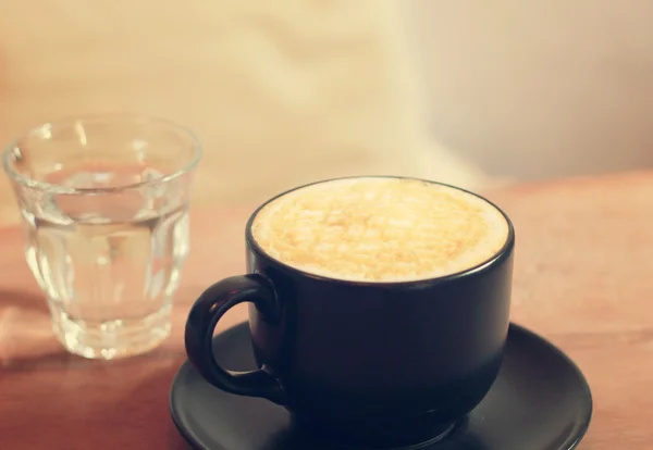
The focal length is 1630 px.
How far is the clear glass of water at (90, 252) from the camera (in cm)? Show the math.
Opposite edges: (104, 116), (105, 359)
Actual size ≈ 10.9 cm
Size in the image = √((105 - 104)² + (359 - 116)²) = 243 px
Depth = focal length × actual size / size in the image = 1630 × 10.9 / 243 = 73.1 cm
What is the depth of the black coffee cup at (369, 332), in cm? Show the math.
Opposite edges: (188, 313), (510, 311)
Actual size ≈ 12.2 cm
Size in the image = √((510 - 188)² + (313 - 311)²) = 322 px
Depth = focal length × actual size / size in the image = 1630 × 12.2 / 322 = 61.8 cm
